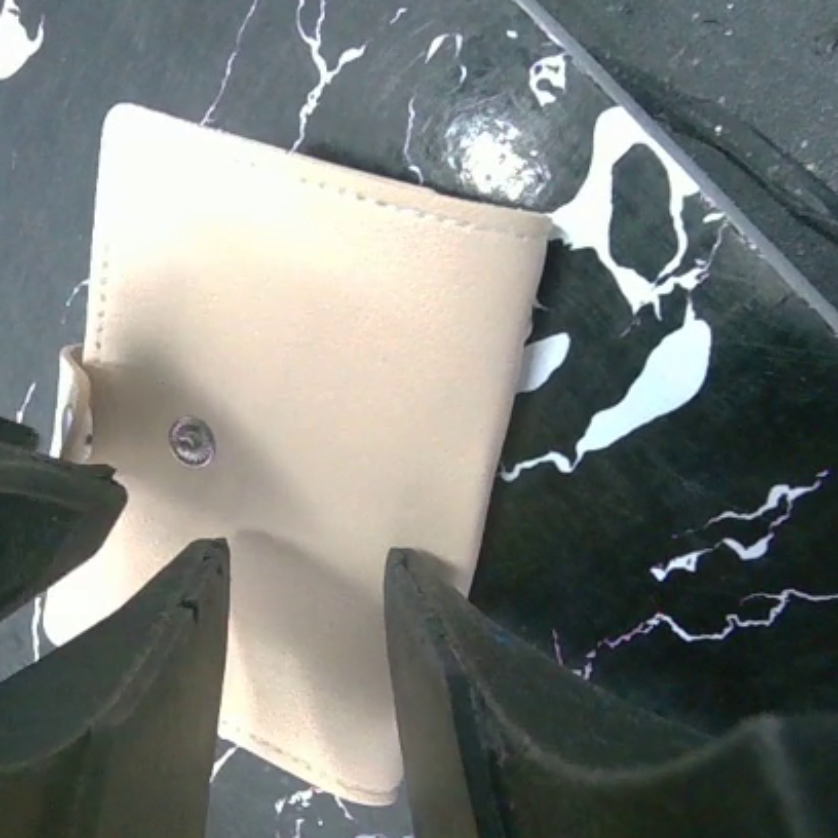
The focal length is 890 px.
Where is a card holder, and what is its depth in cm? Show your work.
Location: (288, 387)
Edges: (60, 411), (485, 508)
Apparent size = √((485 − 60)² + (508 − 411)²) = 436 px
Actual size ≈ 7.6 cm
Distance = focal length × actual size / apparent size = 890 × 7.6 / 436 = 15.5 cm
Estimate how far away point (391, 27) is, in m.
0.14
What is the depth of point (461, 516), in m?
0.14
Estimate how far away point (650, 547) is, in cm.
13.3
